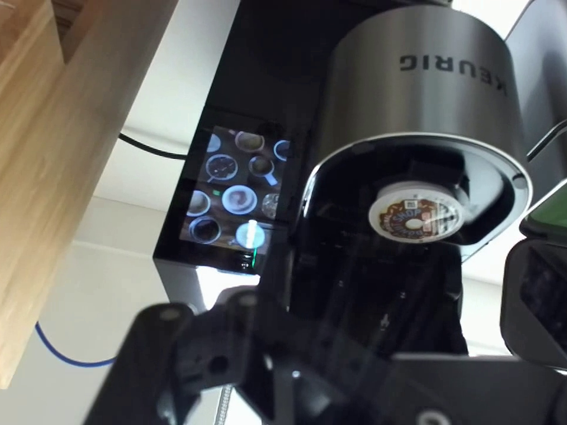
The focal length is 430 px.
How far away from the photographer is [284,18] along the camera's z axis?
0.381 m

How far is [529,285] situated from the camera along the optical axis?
14.7 centimetres

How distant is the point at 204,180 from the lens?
297mm

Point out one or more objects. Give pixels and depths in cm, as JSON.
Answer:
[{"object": "printed lid", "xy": [416, 212], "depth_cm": 22.2}]

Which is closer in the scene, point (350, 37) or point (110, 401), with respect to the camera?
point (110, 401)

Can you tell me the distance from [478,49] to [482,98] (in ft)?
0.111

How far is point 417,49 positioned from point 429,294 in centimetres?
14.6

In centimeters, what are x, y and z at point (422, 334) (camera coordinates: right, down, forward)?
(8.2, 7.3, 25.0)

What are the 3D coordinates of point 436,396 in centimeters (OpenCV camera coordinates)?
(2.7, 3.2, 7.3)

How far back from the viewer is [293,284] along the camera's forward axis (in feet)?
0.881

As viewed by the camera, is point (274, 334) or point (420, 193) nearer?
point (274, 334)

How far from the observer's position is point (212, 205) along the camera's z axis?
0.290m

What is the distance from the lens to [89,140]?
0.294 meters

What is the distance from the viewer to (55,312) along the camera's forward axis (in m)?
0.864

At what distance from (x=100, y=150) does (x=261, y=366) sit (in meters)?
0.269

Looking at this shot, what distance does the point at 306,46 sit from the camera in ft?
1.212

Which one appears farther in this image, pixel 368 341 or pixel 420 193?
pixel 368 341

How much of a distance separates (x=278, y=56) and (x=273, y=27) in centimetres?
3.4
